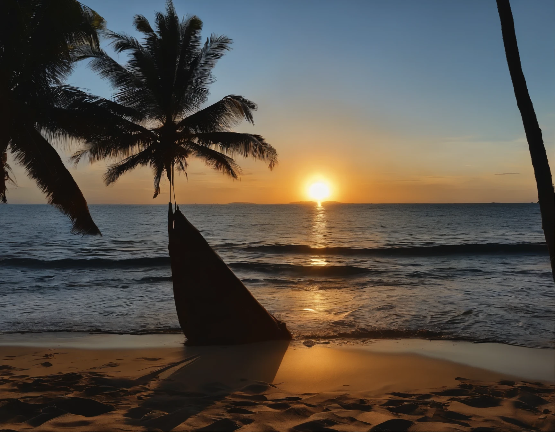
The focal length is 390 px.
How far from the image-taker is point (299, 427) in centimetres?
426

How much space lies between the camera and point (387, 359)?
7.75 meters

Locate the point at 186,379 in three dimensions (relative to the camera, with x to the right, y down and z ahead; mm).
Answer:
(-1508, 2690, 6508)

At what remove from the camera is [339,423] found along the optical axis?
172 inches

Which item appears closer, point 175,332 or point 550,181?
point 550,181

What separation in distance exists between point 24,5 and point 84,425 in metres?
8.46

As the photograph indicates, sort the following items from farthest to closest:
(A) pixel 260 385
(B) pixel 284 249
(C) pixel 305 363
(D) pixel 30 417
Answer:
(B) pixel 284 249 → (C) pixel 305 363 → (A) pixel 260 385 → (D) pixel 30 417

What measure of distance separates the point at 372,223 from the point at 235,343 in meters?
66.3

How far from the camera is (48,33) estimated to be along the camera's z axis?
8.41 m

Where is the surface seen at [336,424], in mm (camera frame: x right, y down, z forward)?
(647, 2289, 4328)

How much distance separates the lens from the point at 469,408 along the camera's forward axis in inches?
196

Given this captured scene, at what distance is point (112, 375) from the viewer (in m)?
6.49

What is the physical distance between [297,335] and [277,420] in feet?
17.7

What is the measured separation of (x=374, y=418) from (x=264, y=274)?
17996 mm

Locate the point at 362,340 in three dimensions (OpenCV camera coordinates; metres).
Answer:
(2.01, 2.95, 9.35)

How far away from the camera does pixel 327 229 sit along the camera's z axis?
196 ft

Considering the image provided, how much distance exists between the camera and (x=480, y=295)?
14.4 meters

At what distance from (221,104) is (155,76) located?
1611mm

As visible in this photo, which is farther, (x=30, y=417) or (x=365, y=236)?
(x=365, y=236)

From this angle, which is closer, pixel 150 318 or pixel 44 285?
pixel 150 318

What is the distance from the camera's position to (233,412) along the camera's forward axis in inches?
184

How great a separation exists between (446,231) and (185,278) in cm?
4786

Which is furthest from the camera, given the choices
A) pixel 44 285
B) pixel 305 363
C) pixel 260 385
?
pixel 44 285
